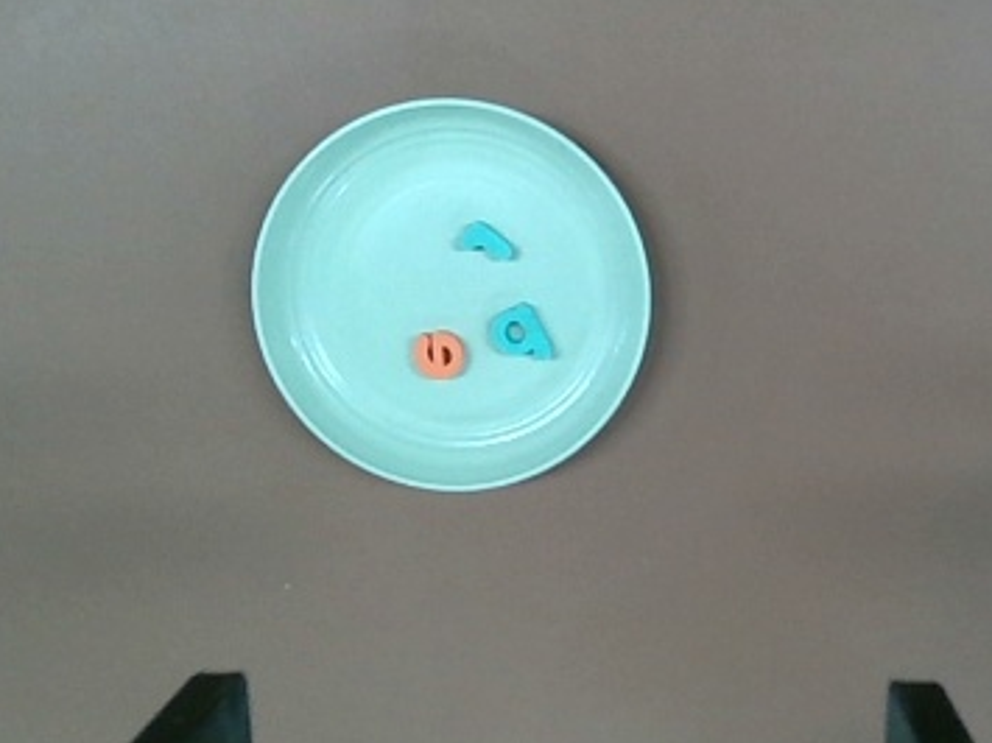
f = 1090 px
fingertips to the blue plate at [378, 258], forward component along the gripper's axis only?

15.9 inches.

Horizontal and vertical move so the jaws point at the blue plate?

4.9 inches to the left, 1.6 inches up.

